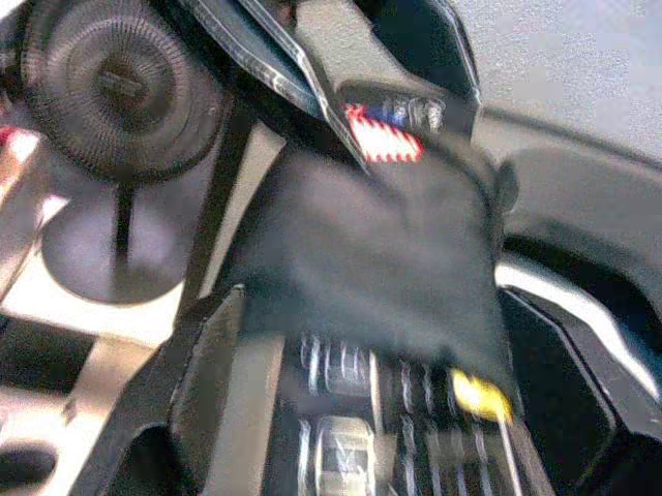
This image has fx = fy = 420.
Measured from the camera, the surface at (578, 60) is 42cm away.
The depth of the surface at (433, 255) is 17cm.
In this image, the depth of the surface at (274, 269) is roughly 16cm.
In the real scene, the surface at (578, 60) and the surface at (620, 366) are separated by 45cm, point to point.
The distance between the camera and the surface at (38, 427) comes out to 68cm.
